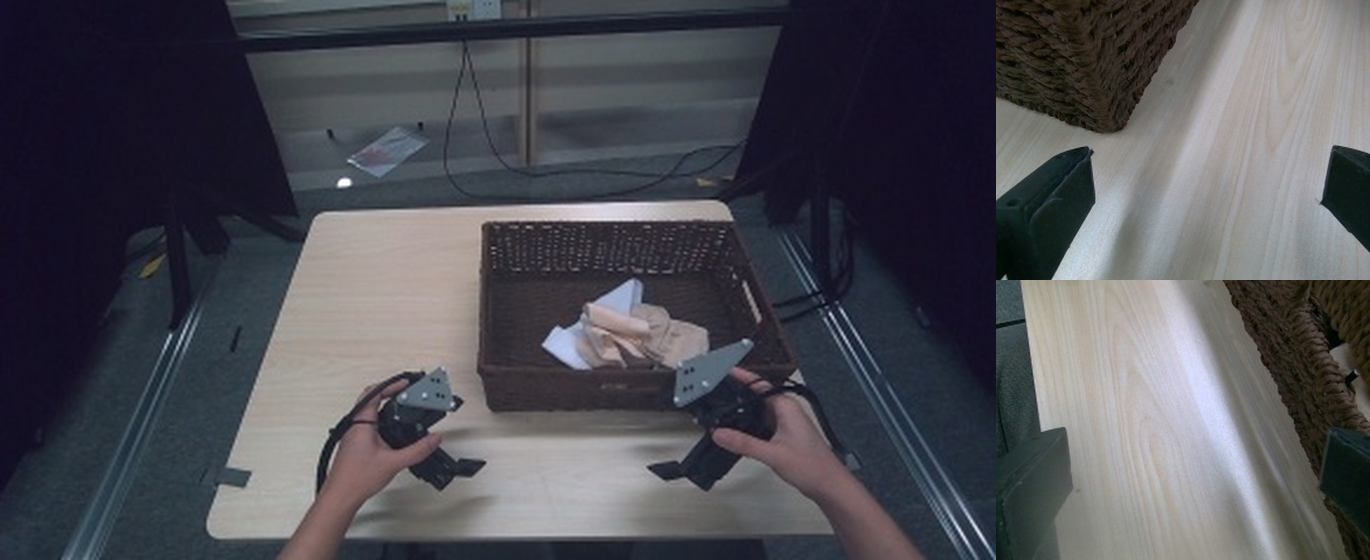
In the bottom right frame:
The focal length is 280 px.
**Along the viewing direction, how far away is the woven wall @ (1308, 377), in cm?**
14.3 centimeters

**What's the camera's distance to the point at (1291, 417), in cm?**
18.0 centimeters

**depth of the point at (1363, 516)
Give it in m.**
0.078 meters

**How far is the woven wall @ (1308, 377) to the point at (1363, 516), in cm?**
8.3 centimeters

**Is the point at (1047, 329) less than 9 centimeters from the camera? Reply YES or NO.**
NO

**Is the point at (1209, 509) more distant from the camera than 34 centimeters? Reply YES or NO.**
NO

